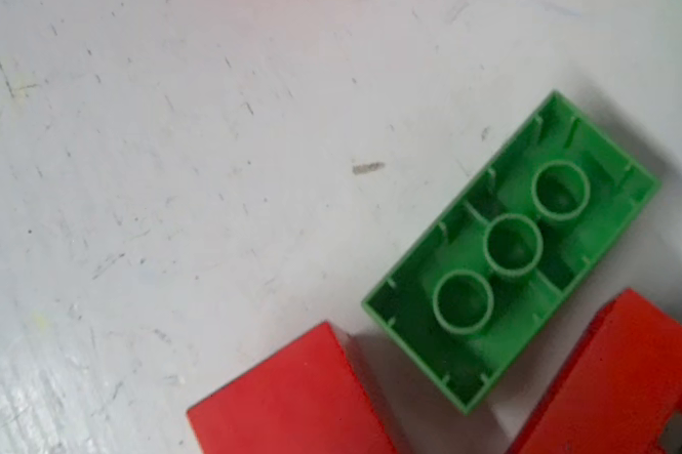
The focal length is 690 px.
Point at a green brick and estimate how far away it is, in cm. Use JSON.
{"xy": [494, 265], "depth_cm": 15.2}
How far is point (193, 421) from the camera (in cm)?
13.6
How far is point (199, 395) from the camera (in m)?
0.166
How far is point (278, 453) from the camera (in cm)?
13.5
